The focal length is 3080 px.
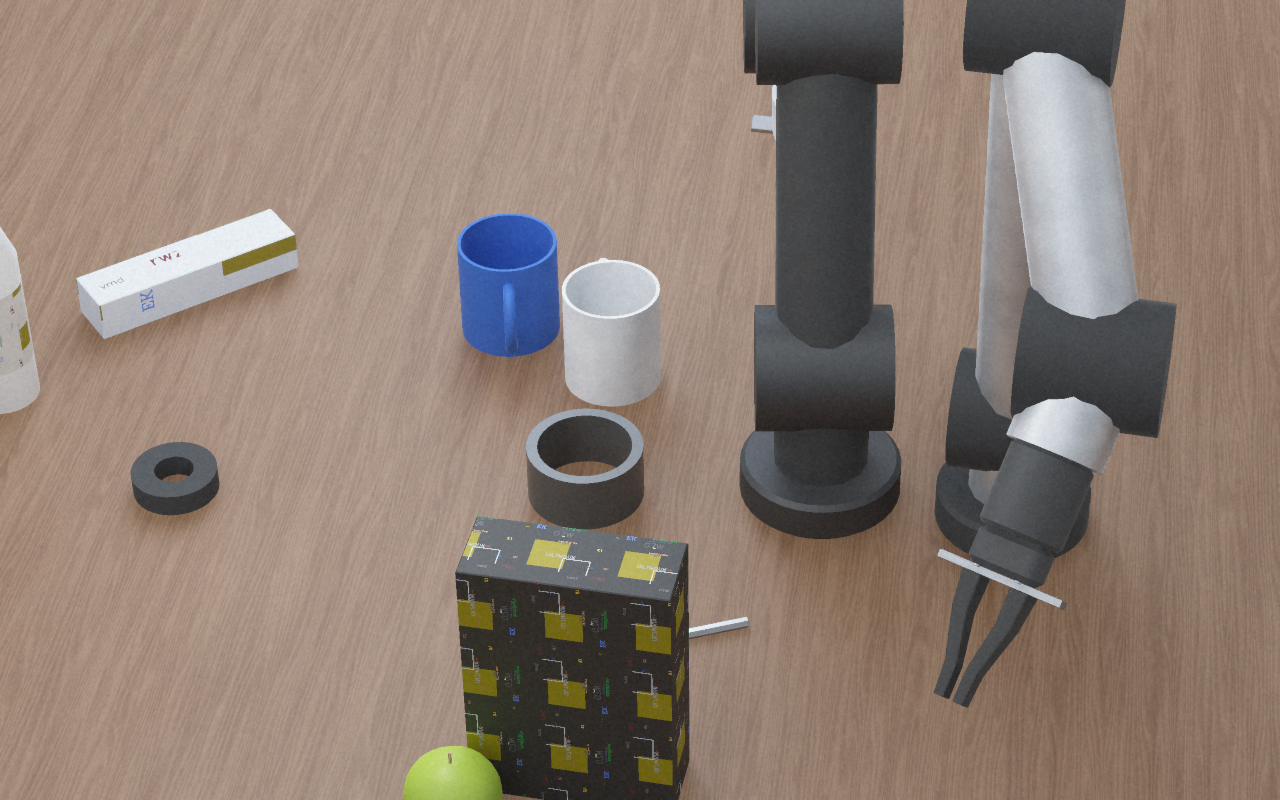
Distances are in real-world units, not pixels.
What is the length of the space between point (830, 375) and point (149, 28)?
0.997 meters

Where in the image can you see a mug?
(509, 284)

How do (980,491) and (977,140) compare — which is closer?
(980,491)

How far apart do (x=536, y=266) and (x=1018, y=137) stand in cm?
58.9

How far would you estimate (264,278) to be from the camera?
271.0cm

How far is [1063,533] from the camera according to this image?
2.098 metres

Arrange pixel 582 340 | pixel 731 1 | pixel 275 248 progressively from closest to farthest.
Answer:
1. pixel 582 340
2. pixel 275 248
3. pixel 731 1

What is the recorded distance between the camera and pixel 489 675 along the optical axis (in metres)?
2.147

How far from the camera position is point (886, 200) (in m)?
2.793

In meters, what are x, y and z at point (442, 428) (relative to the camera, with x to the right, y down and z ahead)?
(-0.163, 0.024, 2.547)

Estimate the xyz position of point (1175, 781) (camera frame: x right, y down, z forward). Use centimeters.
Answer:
(38.6, 27.5, 222.0)

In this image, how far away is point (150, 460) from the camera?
8.169 feet

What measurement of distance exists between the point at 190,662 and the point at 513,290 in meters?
0.440

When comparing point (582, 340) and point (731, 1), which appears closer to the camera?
point (582, 340)

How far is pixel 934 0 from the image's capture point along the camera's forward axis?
10.045 ft

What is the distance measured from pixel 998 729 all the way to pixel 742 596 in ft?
0.776

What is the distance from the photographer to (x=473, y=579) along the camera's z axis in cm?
209.2

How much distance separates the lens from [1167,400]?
2561 millimetres
